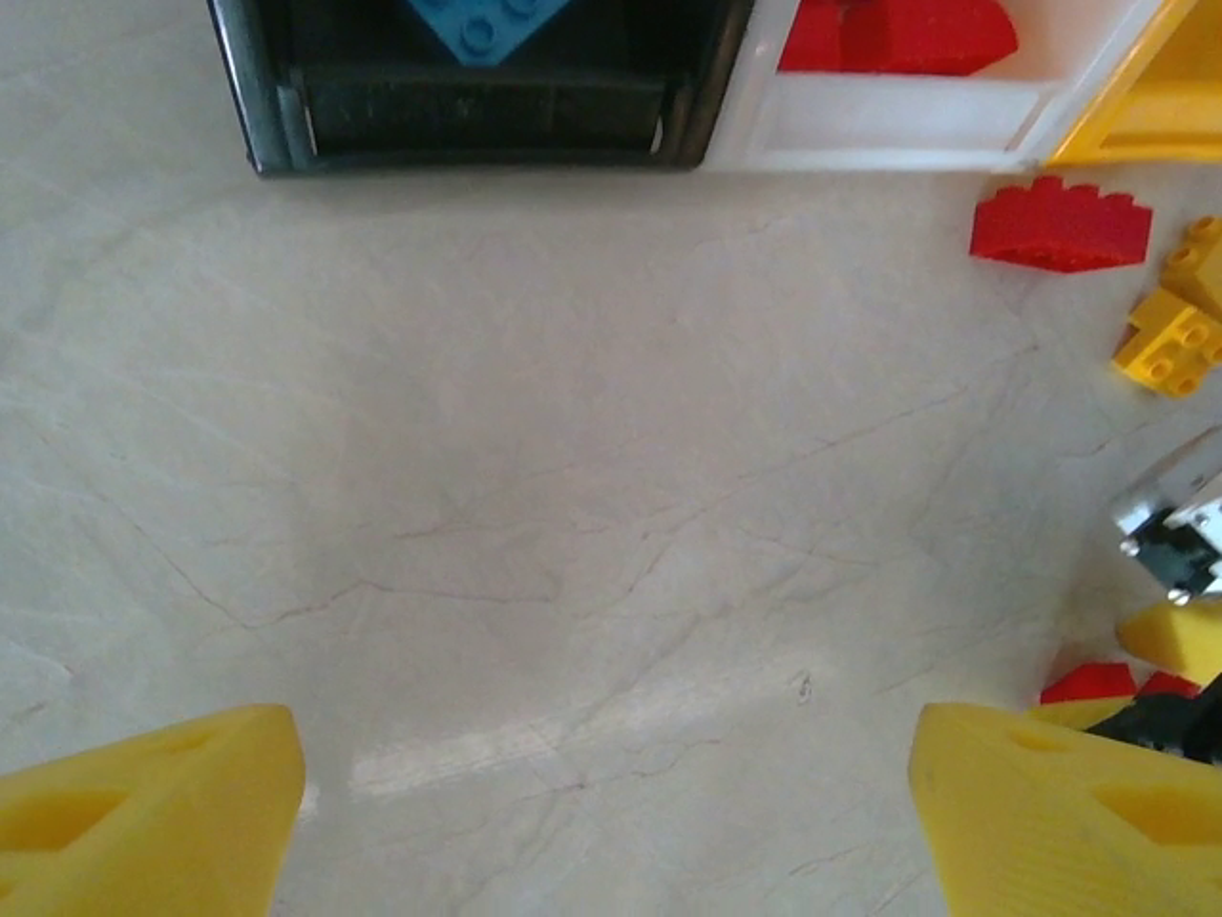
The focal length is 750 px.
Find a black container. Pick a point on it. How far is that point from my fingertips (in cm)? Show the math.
Where the fingertips would meet: pixel (606, 744), depth ~ 9.3 cm
Black container: pixel (346, 85), depth ~ 17.4 cm
Ahead = object depth - fingertip depth = 17.4 - 9.3 = 8.1 cm
Right of the fingertips ~ -6.0 cm
Down from the fingertips ~ -12.3 cm
Distance = sqrt(ahead**2 + right**2 + down**2) = sqrt(8.1**2 + (-6.0)**2 + (-12.3)**2) = 15.9 cm
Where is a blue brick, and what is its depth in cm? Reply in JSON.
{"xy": [482, 29], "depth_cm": 20.2}
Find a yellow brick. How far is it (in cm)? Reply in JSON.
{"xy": [1169, 354], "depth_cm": 28.7}
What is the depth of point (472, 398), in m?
0.233
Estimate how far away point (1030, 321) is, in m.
0.288
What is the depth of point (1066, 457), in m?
0.299
